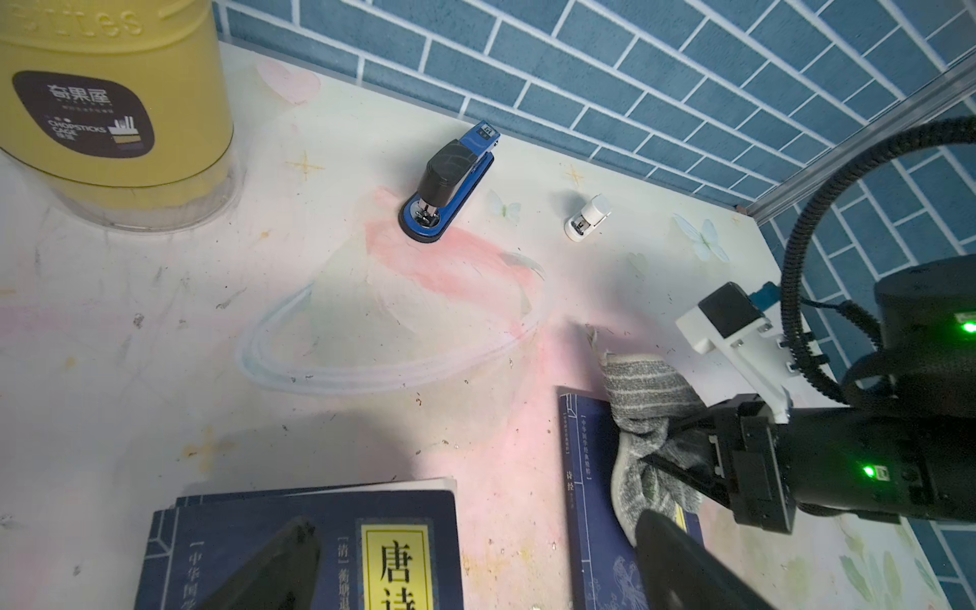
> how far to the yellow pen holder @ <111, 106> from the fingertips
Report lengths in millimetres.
221
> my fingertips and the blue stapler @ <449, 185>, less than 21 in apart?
Yes
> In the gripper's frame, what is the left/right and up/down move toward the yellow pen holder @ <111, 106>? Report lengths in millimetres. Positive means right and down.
-160, -101
